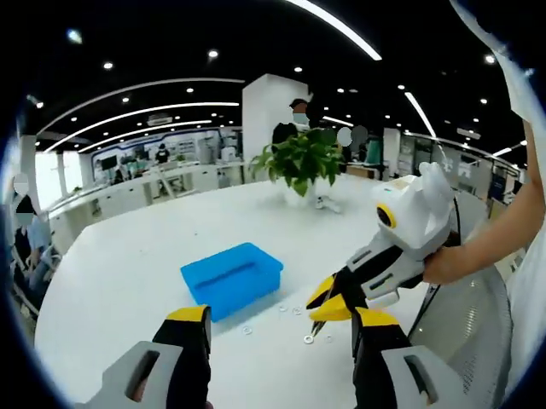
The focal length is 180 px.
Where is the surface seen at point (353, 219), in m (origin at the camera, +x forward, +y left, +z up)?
(0.653, -0.270, 0.004)

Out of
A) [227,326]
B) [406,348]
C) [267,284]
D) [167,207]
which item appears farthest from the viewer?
[167,207]

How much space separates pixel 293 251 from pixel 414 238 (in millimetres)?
354

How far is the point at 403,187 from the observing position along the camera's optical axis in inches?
4.95

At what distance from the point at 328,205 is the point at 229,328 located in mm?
617

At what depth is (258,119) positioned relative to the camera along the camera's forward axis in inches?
119.59

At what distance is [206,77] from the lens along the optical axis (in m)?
2.580

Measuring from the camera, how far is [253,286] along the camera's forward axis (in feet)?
0.941

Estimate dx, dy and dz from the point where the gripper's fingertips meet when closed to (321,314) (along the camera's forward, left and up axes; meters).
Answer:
(0.052, -0.036, -0.041)

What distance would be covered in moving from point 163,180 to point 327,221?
106.3cm

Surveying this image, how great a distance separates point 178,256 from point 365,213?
0.704 meters

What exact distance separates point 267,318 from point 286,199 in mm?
616

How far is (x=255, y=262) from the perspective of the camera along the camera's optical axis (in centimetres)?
39.3

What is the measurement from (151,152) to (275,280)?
553.1 centimetres

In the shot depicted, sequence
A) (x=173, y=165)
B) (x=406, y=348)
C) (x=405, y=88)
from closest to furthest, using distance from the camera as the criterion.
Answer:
(x=406, y=348)
(x=405, y=88)
(x=173, y=165)

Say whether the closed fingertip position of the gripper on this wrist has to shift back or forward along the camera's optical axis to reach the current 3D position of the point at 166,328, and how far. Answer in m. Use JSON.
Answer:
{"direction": "back", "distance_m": 0.048}

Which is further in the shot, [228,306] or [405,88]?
[405,88]

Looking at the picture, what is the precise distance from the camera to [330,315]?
0.161m

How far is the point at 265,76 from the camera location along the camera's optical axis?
2506mm

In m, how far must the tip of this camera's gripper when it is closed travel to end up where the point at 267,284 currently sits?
0.205

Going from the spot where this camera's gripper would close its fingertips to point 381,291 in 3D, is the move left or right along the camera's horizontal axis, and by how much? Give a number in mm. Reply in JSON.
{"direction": "right", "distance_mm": 87}

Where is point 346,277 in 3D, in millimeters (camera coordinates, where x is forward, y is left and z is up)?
(187, -72, -64)

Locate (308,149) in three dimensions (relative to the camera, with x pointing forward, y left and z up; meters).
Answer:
(0.646, -0.096, 0.270)

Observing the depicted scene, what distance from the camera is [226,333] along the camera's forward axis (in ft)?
0.767

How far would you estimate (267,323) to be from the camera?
10.18 inches

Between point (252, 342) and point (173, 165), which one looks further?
point (173, 165)

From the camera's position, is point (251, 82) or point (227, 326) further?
point (251, 82)
